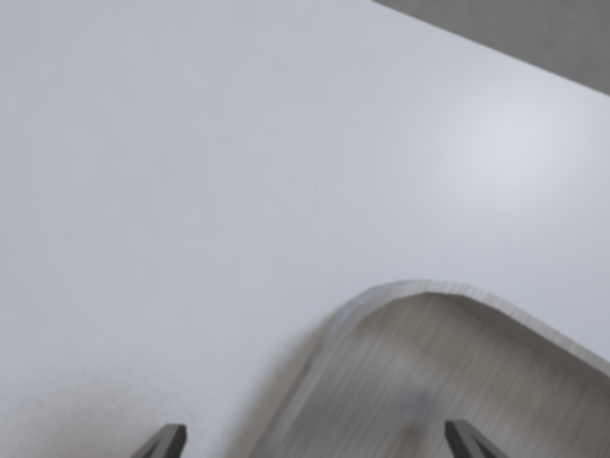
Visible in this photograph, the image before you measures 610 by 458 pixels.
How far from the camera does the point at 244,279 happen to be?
0.163 m

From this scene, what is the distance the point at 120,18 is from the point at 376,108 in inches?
4.59

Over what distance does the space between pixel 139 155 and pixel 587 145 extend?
17.8 centimetres

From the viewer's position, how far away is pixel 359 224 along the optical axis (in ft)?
0.534

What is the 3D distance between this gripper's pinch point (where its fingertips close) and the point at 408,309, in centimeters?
5.3

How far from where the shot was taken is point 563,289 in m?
0.155

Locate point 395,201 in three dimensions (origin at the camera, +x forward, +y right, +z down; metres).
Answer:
(0.163, 0.036, -0.011)

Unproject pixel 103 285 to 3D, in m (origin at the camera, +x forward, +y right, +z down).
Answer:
(0.166, -0.079, 0.022)

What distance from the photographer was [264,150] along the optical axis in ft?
0.555

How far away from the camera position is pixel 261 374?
0.518ft

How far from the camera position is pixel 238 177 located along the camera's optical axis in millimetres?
168

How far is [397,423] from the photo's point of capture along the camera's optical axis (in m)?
0.150

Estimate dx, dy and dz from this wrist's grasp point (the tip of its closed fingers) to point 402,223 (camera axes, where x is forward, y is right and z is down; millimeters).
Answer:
(31, 34, -65)

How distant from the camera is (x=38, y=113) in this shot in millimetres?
177

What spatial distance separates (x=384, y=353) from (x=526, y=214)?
0.076 m

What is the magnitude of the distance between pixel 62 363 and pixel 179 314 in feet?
0.160

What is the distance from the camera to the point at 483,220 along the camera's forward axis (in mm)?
160

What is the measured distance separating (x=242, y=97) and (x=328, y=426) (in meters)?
0.132

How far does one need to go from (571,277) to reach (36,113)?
22.4 cm

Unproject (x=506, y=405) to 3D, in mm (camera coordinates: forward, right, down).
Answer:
(148, 72, 63)
